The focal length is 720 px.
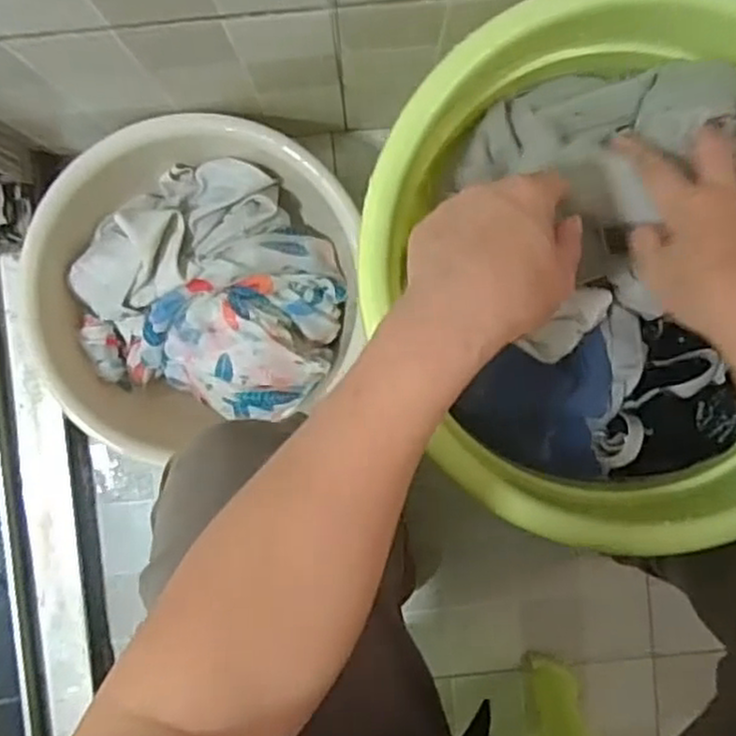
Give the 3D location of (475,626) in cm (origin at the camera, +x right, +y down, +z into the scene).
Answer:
(11.9, 28.7, 80.2)

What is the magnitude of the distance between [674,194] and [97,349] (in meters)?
0.53

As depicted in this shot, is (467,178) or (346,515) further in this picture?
(467,178)

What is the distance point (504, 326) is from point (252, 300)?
393 mm

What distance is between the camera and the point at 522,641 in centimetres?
80.1

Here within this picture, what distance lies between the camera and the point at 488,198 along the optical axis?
353 millimetres

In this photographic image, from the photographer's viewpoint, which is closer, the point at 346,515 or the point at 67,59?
the point at 346,515

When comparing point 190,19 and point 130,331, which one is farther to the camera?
point 130,331

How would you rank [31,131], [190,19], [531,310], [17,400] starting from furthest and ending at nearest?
[17,400]
[31,131]
[190,19]
[531,310]

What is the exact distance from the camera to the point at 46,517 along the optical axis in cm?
74.9

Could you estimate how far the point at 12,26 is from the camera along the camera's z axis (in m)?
0.47

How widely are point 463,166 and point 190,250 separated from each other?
285 mm

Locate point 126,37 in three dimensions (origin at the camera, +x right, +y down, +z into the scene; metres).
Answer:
(-0.166, -0.228, 0.499)

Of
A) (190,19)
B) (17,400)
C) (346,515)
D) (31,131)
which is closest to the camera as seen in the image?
(346,515)

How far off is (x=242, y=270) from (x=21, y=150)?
0.24 metres

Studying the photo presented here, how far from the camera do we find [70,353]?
671mm

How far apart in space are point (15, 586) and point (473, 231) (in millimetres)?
631

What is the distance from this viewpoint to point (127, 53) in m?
0.52

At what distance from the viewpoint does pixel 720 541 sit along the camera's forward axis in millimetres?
442

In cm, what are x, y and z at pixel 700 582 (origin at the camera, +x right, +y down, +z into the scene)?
(25.0, 16.1, 54.2)

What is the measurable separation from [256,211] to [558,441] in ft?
1.19

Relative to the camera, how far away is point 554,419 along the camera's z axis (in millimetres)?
537

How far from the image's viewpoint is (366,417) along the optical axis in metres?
0.30
